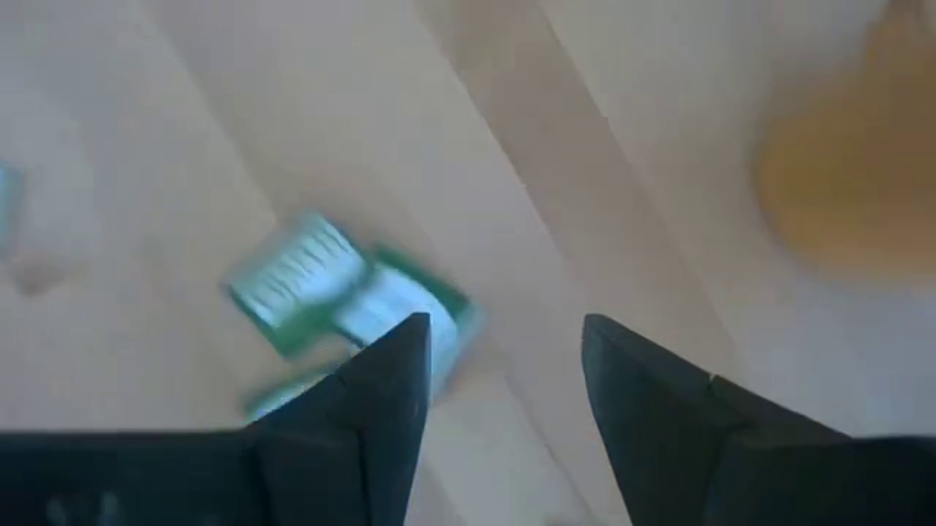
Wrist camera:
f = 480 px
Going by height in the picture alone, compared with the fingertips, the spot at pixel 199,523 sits lower.
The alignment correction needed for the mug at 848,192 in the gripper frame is 137mm to the right and 17mm up.
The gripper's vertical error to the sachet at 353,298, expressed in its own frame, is 24mm down.
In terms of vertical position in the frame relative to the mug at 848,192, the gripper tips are further down.
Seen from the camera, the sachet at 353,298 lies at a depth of 187mm.
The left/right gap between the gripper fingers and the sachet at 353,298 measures 56mm to the left.
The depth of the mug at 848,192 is 183mm.
